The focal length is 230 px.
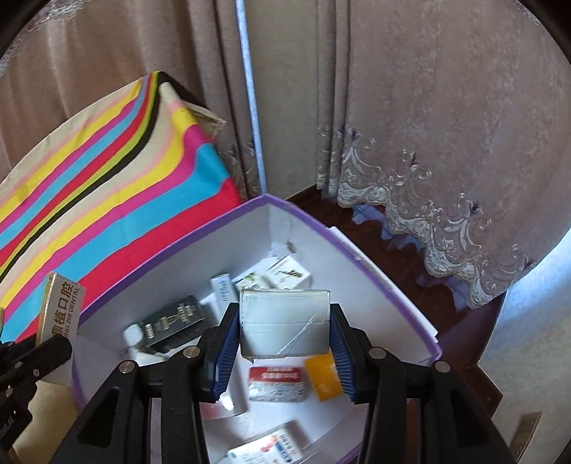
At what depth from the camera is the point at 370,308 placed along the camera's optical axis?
20.9 centimetres

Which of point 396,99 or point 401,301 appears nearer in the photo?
point 401,301

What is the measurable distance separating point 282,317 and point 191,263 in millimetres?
182

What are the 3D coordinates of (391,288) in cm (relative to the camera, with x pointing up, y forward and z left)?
(-4.8, 17.7, -9.2)

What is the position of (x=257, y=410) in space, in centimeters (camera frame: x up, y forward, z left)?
(-20.1, 19.8, 3.2)

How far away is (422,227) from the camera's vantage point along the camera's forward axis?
31.31 inches

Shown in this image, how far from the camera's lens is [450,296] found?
32.79 inches

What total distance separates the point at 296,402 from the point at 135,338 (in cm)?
20.8

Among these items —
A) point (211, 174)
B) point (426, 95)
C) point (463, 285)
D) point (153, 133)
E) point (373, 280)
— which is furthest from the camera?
point (463, 285)

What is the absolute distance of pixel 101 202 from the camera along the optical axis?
29.9 cm

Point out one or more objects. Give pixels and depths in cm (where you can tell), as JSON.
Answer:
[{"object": "black box", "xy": [176, 319], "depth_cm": 23.9}, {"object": "orange box", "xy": [324, 378], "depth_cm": 20.1}, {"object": "red-and-white pack", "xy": [278, 382], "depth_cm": 20.0}, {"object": "gold box", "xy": [61, 308]}, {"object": "white-and-blue box", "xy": [269, 449]}]

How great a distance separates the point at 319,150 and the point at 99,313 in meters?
0.973

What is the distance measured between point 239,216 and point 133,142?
0.357m

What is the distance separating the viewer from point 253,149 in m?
0.735

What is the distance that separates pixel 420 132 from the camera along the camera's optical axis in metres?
0.607

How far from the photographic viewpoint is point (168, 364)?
0.058 m

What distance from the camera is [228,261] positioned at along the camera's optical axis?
0.286 metres
